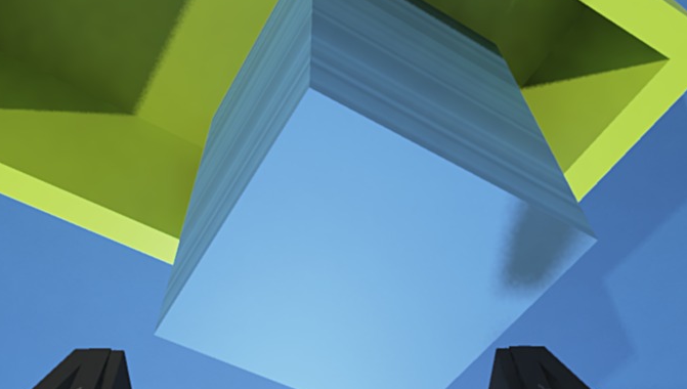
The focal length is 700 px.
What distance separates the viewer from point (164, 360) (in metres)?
0.175

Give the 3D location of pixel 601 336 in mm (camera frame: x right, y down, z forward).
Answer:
(63, 35, 173)

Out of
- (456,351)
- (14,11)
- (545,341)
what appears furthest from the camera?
(545,341)

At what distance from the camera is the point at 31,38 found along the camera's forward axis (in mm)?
123

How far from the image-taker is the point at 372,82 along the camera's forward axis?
0.256 feet

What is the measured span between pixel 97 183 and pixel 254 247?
0.148 ft

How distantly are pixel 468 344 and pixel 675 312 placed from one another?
0.103 metres

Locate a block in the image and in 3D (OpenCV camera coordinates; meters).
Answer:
(368, 201), at (0.003, 0.001, 0.076)

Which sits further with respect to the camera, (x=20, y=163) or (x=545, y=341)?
(x=545, y=341)

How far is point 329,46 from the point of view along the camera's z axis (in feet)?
0.260

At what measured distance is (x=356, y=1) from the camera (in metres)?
0.098

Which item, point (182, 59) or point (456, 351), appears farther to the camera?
point (182, 59)

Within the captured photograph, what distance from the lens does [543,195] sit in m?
0.081

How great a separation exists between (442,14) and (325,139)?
5.9 cm

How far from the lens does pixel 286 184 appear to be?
0.074 meters

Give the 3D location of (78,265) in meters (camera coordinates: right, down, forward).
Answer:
(-0.060, 0.016, 0.156)

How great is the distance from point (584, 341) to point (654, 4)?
0.103 m

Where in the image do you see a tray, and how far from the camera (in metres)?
[169, 35], 0.123 metres

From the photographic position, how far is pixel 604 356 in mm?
177
